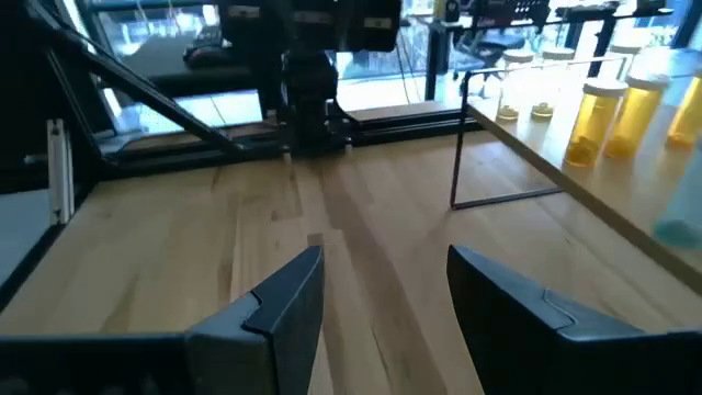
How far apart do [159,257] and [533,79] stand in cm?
45.2

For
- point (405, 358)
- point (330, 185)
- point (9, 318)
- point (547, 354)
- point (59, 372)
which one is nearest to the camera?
point (59, 372)

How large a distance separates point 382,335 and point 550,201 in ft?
1.026

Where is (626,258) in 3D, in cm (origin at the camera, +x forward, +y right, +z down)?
(39.0, 29.9, 6.8)

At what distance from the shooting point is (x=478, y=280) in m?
0.084

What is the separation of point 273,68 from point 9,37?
1.639ft

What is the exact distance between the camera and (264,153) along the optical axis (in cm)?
60.4

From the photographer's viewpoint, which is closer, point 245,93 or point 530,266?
point 530,266

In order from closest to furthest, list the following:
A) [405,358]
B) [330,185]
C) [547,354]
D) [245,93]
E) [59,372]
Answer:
1. [59,372]
2. [547,354]
3. [405,358]
4. [330,185]
5. [245,93]

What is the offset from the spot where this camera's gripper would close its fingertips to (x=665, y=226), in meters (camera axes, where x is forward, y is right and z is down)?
(0.091, 0.165, -0.002)

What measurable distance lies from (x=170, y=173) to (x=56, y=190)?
14.7 cm

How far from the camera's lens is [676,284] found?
1.174 ft

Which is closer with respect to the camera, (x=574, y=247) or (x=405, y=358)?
(x=405, y=358)

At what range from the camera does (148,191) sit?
0.537 m

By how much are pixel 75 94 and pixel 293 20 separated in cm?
37.9

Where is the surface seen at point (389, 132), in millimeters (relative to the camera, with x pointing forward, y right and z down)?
(646, 59, -118)

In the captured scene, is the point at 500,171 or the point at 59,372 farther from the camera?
the point at 500,171

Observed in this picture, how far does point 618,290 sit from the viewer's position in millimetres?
354

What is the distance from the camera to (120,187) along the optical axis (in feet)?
1.809

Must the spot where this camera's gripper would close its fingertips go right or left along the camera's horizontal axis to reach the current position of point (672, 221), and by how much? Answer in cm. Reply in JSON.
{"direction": "right", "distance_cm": 16.4}

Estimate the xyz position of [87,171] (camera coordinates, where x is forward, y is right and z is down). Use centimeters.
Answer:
(54.6, -42.1, -4.0)

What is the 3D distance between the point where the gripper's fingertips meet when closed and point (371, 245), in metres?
0.316

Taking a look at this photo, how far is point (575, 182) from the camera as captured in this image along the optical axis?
255mm

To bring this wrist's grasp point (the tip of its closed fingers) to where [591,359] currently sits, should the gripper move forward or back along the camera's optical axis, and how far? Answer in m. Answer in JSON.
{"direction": "back", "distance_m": 0.058}

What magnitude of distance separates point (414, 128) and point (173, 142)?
44.9cm

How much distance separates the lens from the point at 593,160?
0.270 m

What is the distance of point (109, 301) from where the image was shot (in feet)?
1.194
